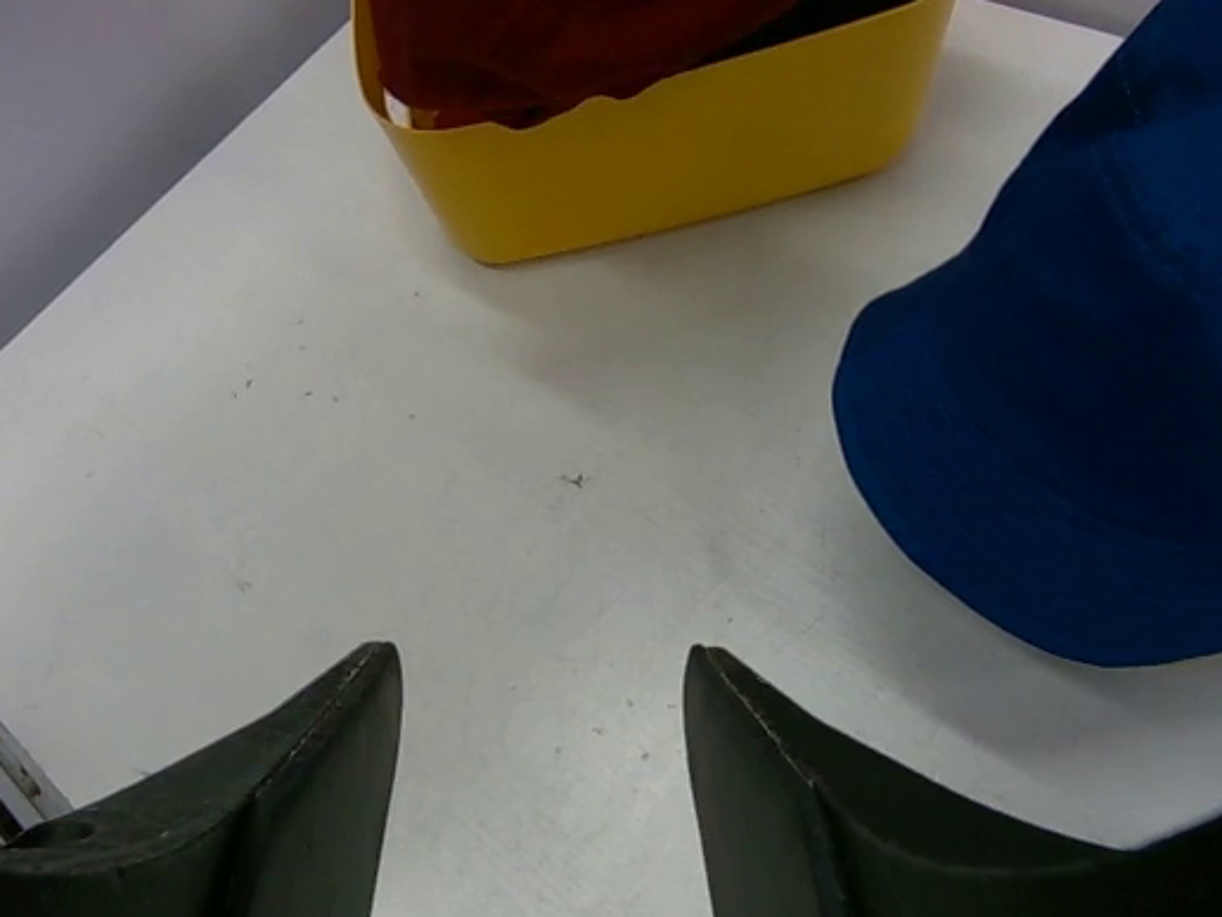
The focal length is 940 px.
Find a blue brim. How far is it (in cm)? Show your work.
Position in the image: (1097, 593)
Edge pixels: (851, 338), (1219, 651)
Size in pixels = sqrt((1219 - 851)^2 + (651 - 338)^2) = 483 px
Actual size: about 16.1 cm
Depth = focal length * actual size / size in pixels = 940 * 16.1 / 483 = 31.3 cm
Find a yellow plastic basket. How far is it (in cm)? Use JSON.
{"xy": [808, 114], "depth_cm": 46.7}
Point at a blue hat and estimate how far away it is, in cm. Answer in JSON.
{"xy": [1071, 411], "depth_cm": 26.9}
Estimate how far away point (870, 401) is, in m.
0.332
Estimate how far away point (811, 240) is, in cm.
52.1
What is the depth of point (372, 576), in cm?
48.8
